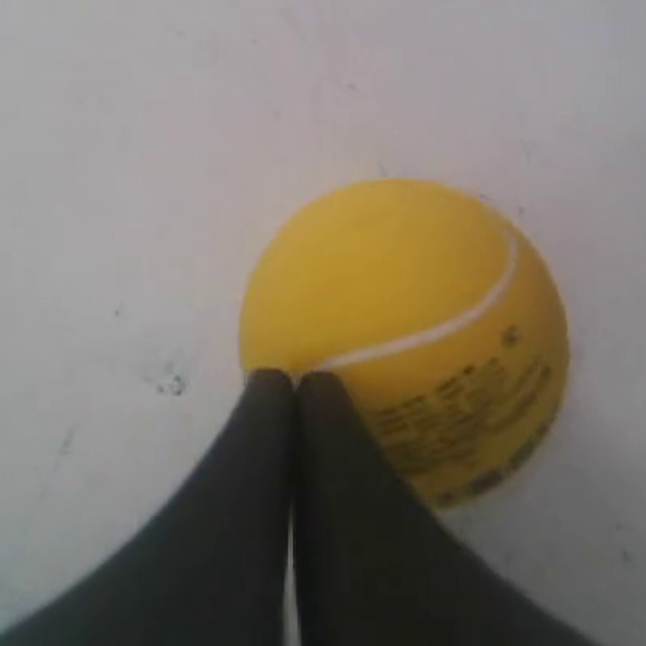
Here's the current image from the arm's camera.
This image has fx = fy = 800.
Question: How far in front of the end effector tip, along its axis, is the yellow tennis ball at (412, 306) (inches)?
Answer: Around 0.7 in.

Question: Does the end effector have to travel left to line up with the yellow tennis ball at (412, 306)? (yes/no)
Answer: No.

